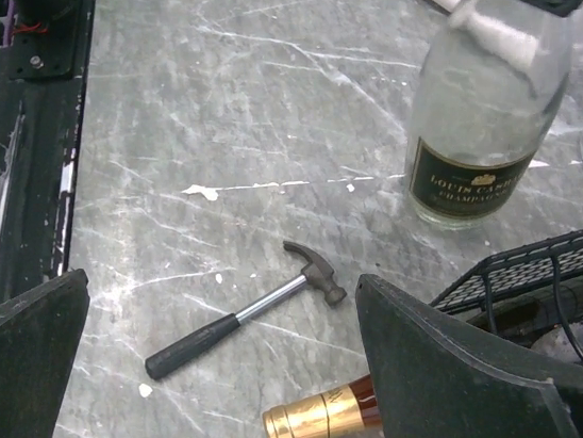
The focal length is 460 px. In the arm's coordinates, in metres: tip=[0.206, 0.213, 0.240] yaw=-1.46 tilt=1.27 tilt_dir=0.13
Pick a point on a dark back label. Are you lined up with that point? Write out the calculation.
Dark back label: pixel (462, 191)
Spot straight below the gripper: (253, 366)
Offset right in the image ≈ 0.148 m
Offset up in the image ≈ 0.104 m
Image right, in the arm's axes = (cos(yaw), sin(yaw)) = (cos(-1.46), sin(-1.46)) = (0.111, -0.994)
Image up, in the arm's axes = (-sin(yaw), cos(yaw)) = (0.994, 0.111)
Move = offset right * image right + offset up * image up = 0.148 * (0.111, -0.994) + 0.104 * (0.994, 0.111) = (0.120, -0.136) m
New position = tip + move = (0.206, 0.213) + (0.120, -0.136) = (0.326, 0.077) m
Distance to move = sqrt(0.120^2 + (-0.136)^2) = 0.181 m
Lined up (within 0.02 m)? 0.181 >= 0.02, so no
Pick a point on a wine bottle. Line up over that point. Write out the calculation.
Wine bottle: pixel (336, 412)
Spot straight below the gripper: (253, 366)
Offset right in the image ≈ 0.055 m
Offset up in the image ≈ -0.035 m
Image right, in the arm's axes = (cos(yaw), sin(yaw)) = (cos(-1.46), sin(-1.46)) = (0.111, -0.994)
Image up, in the arm's axes = (-sin(yaw), cos(yaw)) = (0.994, 0.111)
Move = offset right * image right + offset up * image up = 0.055 * (0.111, -0.994) + (-0.035) * (0.994, 0.111) = (-0.029, -0.059) m
New position = tip + move = (0.206, 0.213) + (-0.029, -0.059) = (0.177, 0.154) m
Distance to move = sqrt((-0.029)^2 + (-0.059)^2) = 0.066 m
Lined up already (within 0.02 m)? 0.066 >= 0.02, so no
